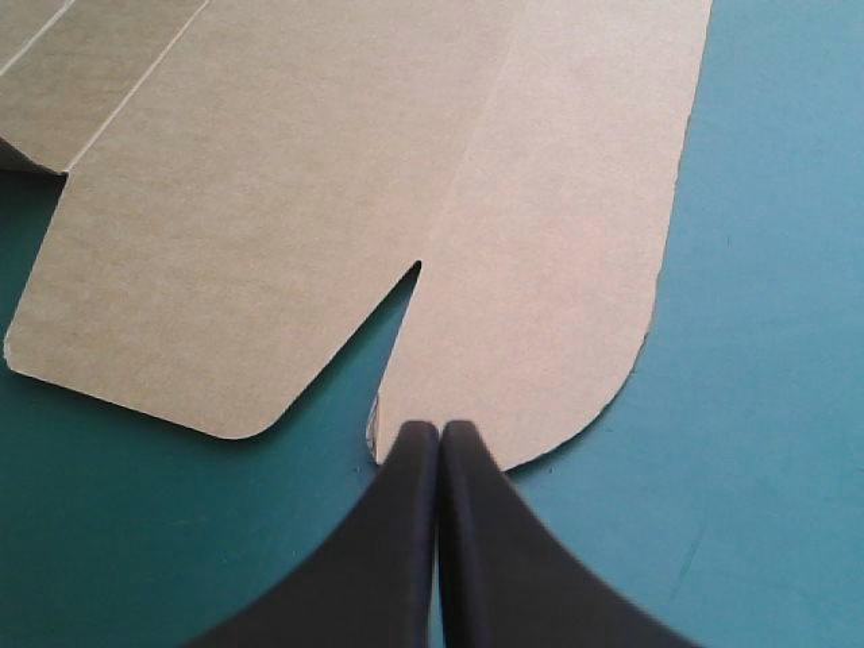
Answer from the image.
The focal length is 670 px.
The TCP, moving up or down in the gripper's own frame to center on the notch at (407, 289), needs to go 1 inch down.
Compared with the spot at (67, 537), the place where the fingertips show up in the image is higher.
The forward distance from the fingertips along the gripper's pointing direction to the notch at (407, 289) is 7 inches.
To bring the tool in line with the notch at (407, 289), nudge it left.
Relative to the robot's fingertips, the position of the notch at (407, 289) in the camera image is higher.
